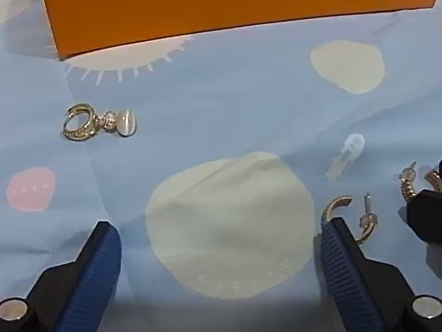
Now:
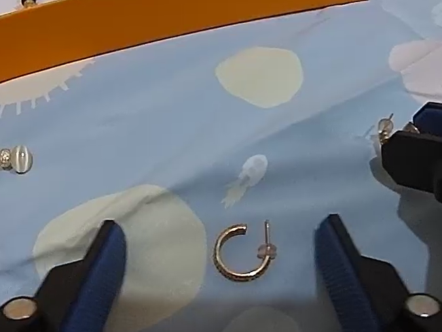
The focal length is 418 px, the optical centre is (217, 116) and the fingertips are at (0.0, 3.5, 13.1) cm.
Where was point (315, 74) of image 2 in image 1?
[395, 69]
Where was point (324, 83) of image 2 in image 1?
[404, 77]
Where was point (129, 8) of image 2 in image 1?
out of view
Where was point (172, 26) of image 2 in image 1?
[262, 14]
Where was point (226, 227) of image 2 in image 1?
[333, 196]
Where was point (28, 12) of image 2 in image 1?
out of view
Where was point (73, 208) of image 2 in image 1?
[182, 171]
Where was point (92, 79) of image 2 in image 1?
[192, 54]
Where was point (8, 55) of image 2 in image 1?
[107, 24]
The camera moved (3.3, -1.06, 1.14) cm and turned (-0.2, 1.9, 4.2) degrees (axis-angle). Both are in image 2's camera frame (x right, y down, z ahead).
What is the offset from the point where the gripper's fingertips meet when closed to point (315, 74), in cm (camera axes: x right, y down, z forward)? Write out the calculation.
Match in image 1: (395, 69)
Lens distortion: too large to triangulate
Depth ≈ 16.9 cm
Right of the camera = (x - centre x) × depth / focal length = (315 - 217) × 16.9 / 418 = 4.0 cm
Down from the camera = (y - centre y) × depth / focal length = (74 - 116) × 16.9 / 418 = -1.7 cm
Offset = (right, down, depth) - fingertips = (4.0, -1.7, 16.9) - (0.0, 3.5, 13.1) = (4.0, -5.2, 3.8) cm
If I closed now, would that point be between the fingertips? no
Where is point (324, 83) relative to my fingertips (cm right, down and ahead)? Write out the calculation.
Match in image 1: (404, 77)
Lens distortion: too large to triangulate
Depth ≈ 16.6 cm
Right of the camera ≈ 4.4 cm
Down from the camera ≈ -1.4 cm
Offset = (right, down, depth) - fingertips = (4.4, -1.4, 16.6) - (0.0, 3.5, 13.1) = (4.4, -4.9, 3.5) cm
If I closed now, would that point be between the fingertips? no
